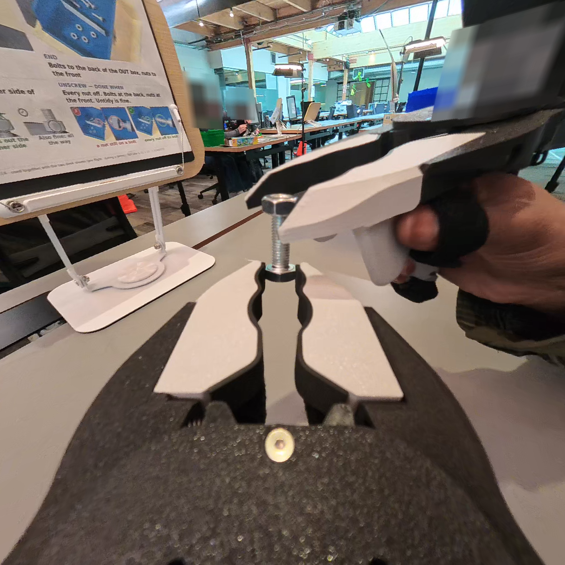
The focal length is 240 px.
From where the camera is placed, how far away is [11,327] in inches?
12.62

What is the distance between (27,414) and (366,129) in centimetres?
581.9

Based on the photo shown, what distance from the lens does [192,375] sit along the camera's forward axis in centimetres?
6.7

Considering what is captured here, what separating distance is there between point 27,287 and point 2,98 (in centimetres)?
30.1

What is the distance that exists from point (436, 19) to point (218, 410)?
7.99 metres

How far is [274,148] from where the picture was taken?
2.67 meters

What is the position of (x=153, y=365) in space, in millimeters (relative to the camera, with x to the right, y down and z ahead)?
(-38, 24, 69)

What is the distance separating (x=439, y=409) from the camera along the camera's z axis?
61 millimetres

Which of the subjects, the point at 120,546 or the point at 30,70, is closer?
the point at 120,546

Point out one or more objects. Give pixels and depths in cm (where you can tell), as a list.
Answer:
- nut (279, 269): 12.5 cm
- bolt (278, 235)

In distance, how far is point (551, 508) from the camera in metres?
0.16

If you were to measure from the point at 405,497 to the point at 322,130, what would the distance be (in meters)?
4.24

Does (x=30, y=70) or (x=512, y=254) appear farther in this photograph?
(x=30, y=70)

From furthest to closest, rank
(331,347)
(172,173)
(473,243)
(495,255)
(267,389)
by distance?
(172,173) → (267,389) → (495,255) → (473,243) → (331,347)

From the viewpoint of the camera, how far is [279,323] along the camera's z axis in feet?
1.00

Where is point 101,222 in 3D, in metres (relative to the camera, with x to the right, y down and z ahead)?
(-0.791, -0.262, 1.033)

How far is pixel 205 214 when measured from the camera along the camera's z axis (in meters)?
0.66

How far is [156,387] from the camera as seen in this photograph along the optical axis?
2.51 inches
